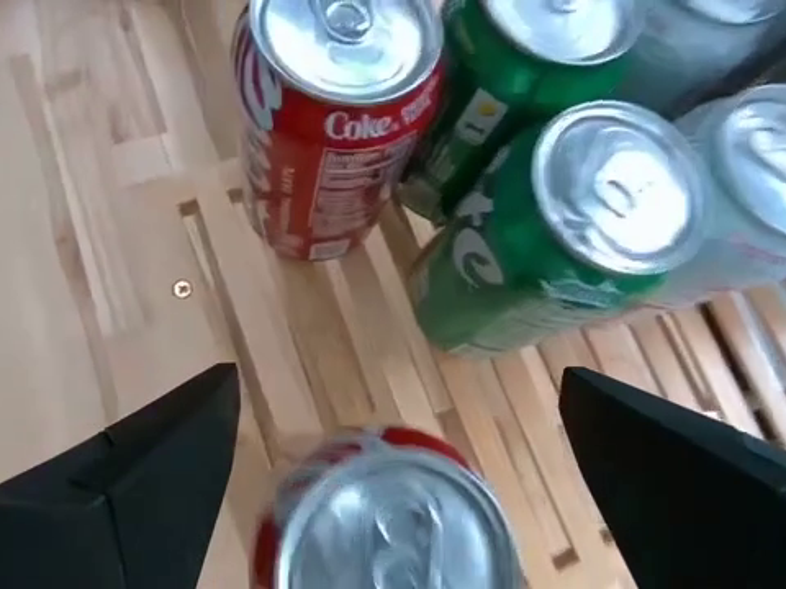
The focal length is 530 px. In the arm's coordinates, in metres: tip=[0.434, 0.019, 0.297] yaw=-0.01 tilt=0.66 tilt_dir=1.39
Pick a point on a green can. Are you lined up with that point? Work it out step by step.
Green can: at (575, 221)
Spot straight below the gripper: (346, 422)
Error right in the picture ≈ 0.048 m
Error up in the picture ≈ 0.044 m
Picture right, in the arm's axes = (cos(yaw), sin(yaw)) = (cos(-0.01), sin(-0.01)) = (1.000, -0.010)
Picture up, in the arm's axes = (-sin(yaw), cos(yaw)) = (0.010, 1.000)
Move = error right × picture right + error up × picture up = 0.048 × (1.000, -0.010) + 0.044 × (0.010, 1.000) = (0.048, 0.044) m
Goal = tip + move = (0.434, 0.019) + (0.048, 0.044) = (0.482, 0.063) m
Distance to move = √(0.048² + 0.044²) = 0.065 m
Lined up (within 0.02 m)? 0.065 ≥ 0.02, so no
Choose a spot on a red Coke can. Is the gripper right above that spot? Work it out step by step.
Red Coke can: at (328, 121)
Spot straight below the gripper: (346, 422)
Error right in the picture ≈ -0.019 m
Error up in the picture ≈ 0.074 m
Picture right, in the arm's axes = (cos(yaw), sin(yaw)) = (cos(-0.01), sin(-0.01)) = (1.000, -0.010)
Picture up, in the arm's axes = (-sin(yaw), cos(yaw)) = (0.010, 1.000)
Move = error right × picture right + error up × picture up = -0.019 × (1.000, -0.010) + 0.074 × (0.010, 1.000) = (-0.018, 0.074) m
Goal = tip + move = (0.434, 0.019) + (-0.018, 0.074) = (0.416, 0.093) m
Distance to move = √((-0.018)² + 0.074²) = 0.076 m
Lined up (within 0.02 m)? 0.076 ≥ 0.02, so no
